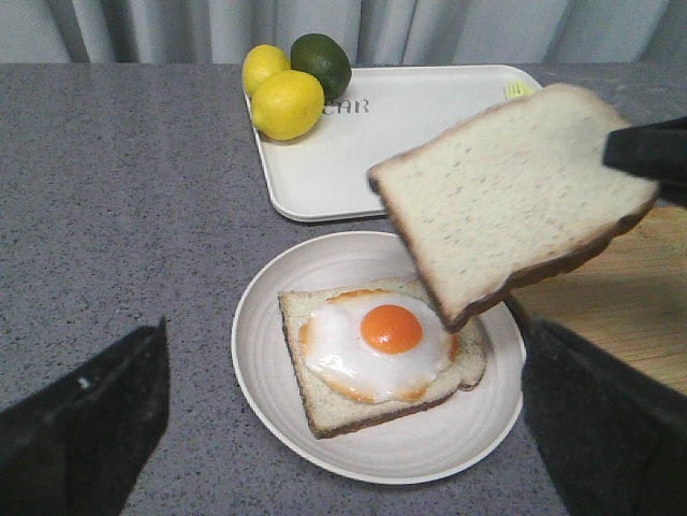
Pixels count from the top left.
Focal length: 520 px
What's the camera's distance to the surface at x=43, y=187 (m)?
Depth: 0.464 m.
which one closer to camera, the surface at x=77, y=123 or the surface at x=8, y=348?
The surface at x=8, y=348 sits closer.
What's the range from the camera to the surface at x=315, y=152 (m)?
The camera is 0.542 m from the surface at x=315, y=152.
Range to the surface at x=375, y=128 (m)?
Approximately 0.586 m.
